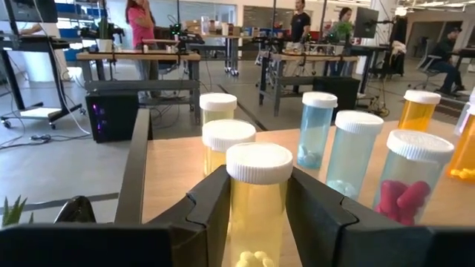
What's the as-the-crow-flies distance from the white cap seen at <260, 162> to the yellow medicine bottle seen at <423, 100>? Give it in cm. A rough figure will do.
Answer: About 21 cm
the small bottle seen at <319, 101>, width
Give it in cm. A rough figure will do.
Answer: About 2 cm
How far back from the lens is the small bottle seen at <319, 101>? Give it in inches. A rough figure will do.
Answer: About 7 in
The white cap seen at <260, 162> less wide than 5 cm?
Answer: Yes
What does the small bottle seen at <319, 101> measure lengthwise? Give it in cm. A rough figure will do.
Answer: About 7 cm
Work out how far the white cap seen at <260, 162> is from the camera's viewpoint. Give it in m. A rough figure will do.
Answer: About 0.09 m
